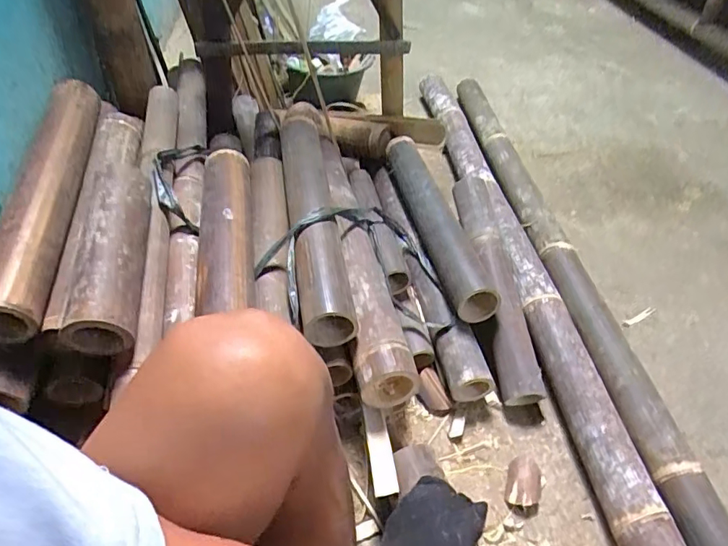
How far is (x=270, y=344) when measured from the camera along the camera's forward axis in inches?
12.05

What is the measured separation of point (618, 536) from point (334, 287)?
485mm

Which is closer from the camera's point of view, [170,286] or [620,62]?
[170,286]

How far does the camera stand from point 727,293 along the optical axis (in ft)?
3.293

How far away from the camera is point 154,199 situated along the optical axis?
2.715 ft

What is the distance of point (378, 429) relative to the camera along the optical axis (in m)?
0.744

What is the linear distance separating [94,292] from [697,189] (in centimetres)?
128.8

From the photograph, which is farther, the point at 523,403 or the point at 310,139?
the point at 310,139

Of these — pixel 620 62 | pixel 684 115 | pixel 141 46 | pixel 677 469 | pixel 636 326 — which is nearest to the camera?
pixel 677 469

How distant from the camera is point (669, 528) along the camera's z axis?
62.2 centimetres

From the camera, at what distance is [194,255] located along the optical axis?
816 mm

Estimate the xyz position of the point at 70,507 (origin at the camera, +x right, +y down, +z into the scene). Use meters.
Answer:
(-0.117, 0.093, 0.205)

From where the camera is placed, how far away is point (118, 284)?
2.214 ft

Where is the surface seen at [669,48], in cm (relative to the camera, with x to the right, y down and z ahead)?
(95.9, -70.5, 162.0)

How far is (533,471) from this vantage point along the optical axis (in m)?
0.719

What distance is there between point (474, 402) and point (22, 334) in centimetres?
63.9

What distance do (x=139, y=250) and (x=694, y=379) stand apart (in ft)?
2.981

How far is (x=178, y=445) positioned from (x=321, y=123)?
0.920m

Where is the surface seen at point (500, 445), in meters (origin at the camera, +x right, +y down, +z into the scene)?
(0.204, 0.257, 0.769)

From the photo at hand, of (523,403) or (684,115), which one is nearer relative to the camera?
(523,403)

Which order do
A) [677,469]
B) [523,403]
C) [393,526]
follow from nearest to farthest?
[393,526] → [677,469] → [523,403]

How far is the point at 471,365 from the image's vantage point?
2.555ft

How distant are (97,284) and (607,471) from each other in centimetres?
69.4
